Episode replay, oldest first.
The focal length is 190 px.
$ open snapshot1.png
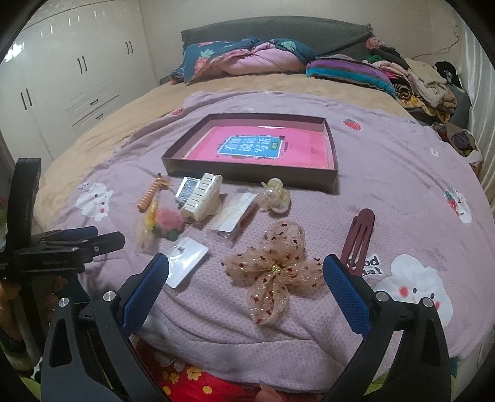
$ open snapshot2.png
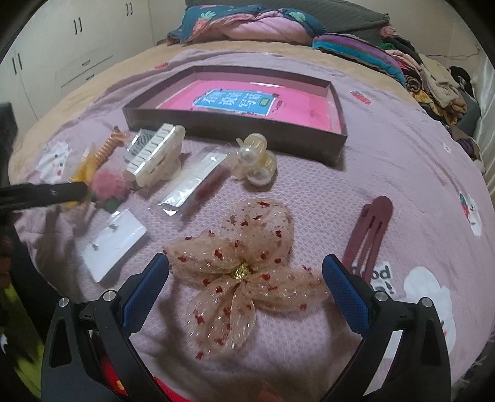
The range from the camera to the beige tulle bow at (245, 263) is 11.4 centimetres.
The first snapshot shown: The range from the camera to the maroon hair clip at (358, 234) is 20.9 centimetres.
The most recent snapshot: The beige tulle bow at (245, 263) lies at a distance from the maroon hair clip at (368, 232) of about 11.2 centimetres.
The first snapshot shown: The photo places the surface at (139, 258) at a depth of 22.0 centimetres.
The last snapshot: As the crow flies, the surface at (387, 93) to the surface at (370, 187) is 54.7 centimetres.
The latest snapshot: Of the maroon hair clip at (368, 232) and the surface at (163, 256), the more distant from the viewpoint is the maroon hair clip at (368, 232).
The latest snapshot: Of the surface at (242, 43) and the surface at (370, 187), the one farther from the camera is the surface at (242, 43).
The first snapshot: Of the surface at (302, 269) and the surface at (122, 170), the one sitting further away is the surface at (122, 170).
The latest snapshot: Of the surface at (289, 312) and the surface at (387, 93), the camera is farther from the surface at (387, 93).
